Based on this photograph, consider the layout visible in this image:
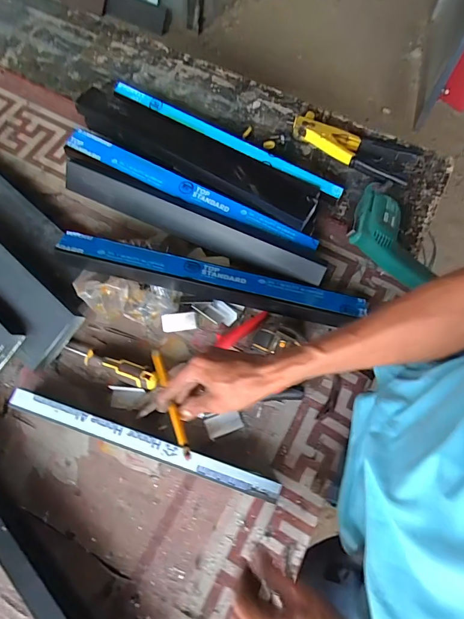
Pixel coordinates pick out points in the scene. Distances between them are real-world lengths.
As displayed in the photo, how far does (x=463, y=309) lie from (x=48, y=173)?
0.675 m

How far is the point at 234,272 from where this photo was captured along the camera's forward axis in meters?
0.569

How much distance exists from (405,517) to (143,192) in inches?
21.57

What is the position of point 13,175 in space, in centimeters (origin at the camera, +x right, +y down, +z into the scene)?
(-38.6, -23.7, 68.1)

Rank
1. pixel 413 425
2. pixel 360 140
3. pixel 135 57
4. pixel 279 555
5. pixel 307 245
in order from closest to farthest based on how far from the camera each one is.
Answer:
pixel 413 425, pixel 279 555, pixel 307 245, pixel 360 140, pixel 135 57

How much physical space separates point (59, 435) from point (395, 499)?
1.383ft

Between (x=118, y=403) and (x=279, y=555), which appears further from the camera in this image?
(x=118, y=403)

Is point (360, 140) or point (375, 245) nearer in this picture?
point (375, 245)

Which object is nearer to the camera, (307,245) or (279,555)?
(279,555)

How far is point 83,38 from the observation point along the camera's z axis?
2.715 ft

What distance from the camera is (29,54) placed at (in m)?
0.803

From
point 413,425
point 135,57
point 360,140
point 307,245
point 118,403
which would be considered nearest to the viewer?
point 413,425

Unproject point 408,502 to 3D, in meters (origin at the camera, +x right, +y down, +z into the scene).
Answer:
(0.142, 0.155, 0.311)

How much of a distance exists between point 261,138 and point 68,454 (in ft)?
2.075

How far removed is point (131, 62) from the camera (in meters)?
0.806

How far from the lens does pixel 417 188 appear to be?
0.691m

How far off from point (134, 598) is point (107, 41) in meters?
0.996

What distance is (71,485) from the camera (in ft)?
1.641

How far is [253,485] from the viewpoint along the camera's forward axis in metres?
0.469

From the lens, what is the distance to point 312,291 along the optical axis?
1.871 feet

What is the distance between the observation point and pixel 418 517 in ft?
0.981

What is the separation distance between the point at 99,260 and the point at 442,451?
469 mm

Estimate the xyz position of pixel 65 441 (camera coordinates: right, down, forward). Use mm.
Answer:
(-225, 179, 521)
